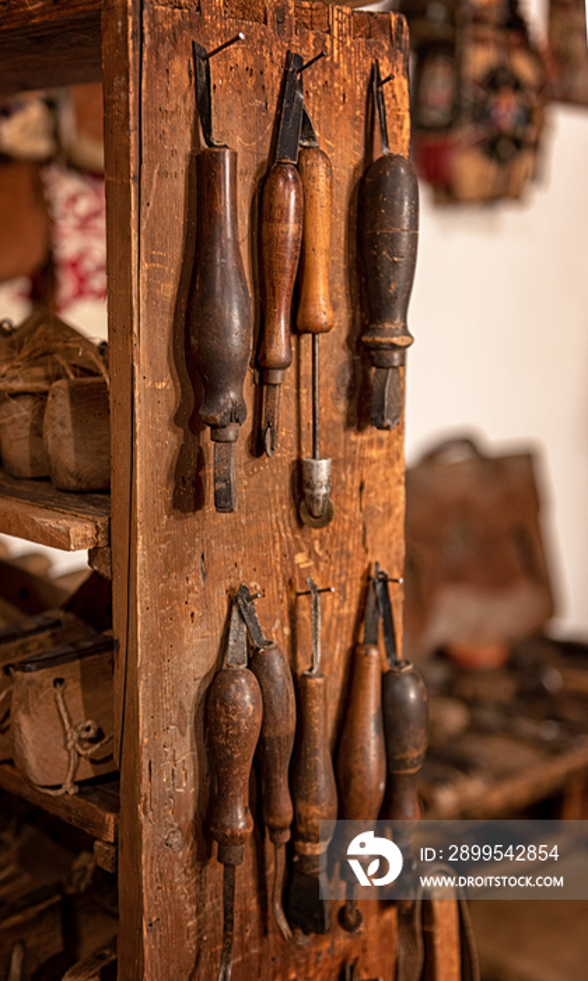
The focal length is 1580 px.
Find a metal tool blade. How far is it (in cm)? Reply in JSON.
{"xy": [290, 111], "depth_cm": 80.5}
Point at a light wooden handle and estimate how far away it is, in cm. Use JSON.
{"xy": [279, 262], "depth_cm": 79.6}
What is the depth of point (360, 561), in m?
0.883
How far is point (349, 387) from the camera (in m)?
0.858
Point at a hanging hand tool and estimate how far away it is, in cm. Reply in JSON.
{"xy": [217, 295], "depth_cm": 77.7}
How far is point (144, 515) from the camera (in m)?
0.790
